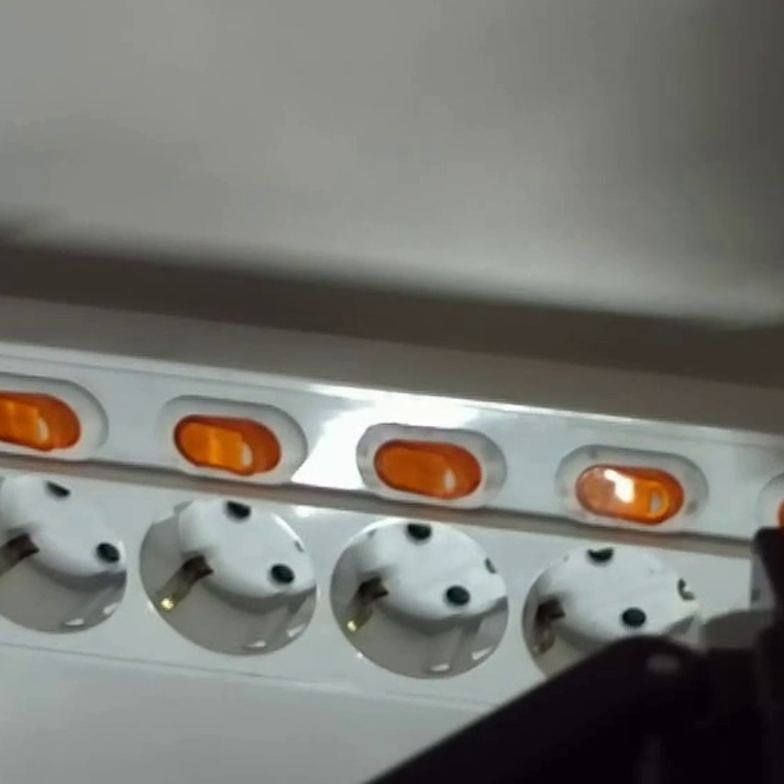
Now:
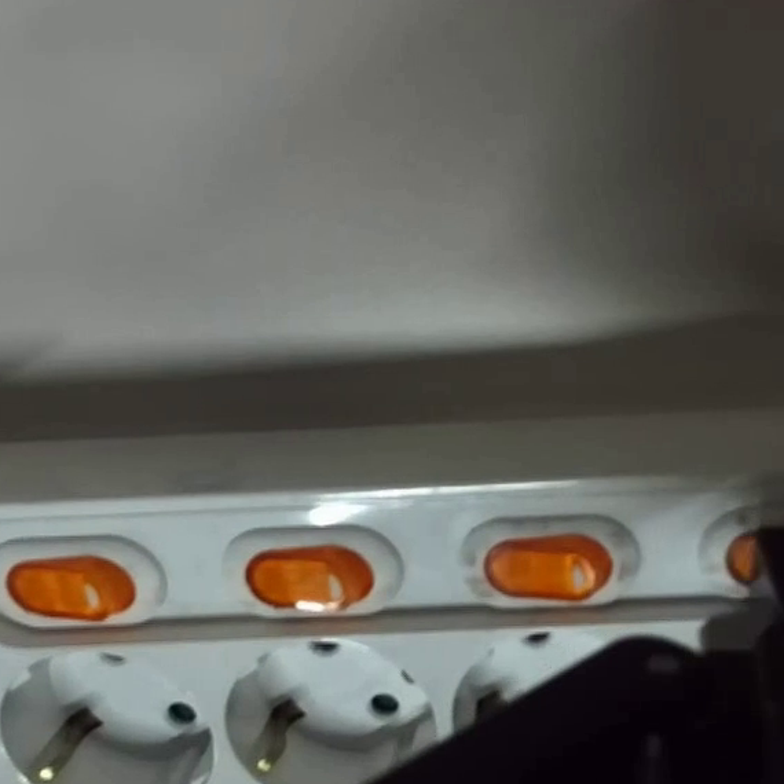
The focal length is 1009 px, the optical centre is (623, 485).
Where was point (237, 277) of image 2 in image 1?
[213, 186]
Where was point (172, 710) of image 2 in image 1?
[100, 549]
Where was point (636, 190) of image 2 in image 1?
[559, 168]
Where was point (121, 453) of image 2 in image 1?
[91, 318]
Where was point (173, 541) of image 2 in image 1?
[118, 394]
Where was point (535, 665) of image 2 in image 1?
[413, 557]
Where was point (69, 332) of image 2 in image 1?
[65, 209]
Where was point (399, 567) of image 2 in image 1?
[303, 448]
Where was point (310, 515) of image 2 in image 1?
[235, 391]
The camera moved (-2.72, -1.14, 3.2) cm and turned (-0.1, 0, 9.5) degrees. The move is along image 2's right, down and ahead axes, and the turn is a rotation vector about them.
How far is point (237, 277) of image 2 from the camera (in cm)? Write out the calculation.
Same point in image 1: (213, 186)
Lens distortion: small
With the camera's turn undone = (213, 186) rotated by (0.1, 0, -9.5) degrees = (169, 256)
Parallax in x = 169 - 237 = -68 px
Pixels from centre = 169 - 623 = -454 px
Depth = (focal length × move right - pixels from centre × move ahead) / parallax = (1009 × (-2.72) - (-454) × 3.2) / (-68) = (-2744.48 - (-1452.8)) / (-68) = -1291.68 / (-68) = 19.0 cm
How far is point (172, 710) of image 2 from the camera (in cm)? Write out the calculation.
Same point in image 1: (100, 549)
Lens distortion: small
With the camera's turn undone = (100, 549) rotated by (0.1, 0, -9.5) degrees = (118, 633)
Parallax in y = 633 - 710 = -77 px
Pixels from centre = 633 - 485 = 148 px
Depth = (focal length × move down - pixels from centre × move ahead) / parallax = (1009 × (-1.14) - 148 × 3.2) / (-77) = (-1150.26 - 473.6) / (-77) = -1623.86 / (-77) = 21.1 cm
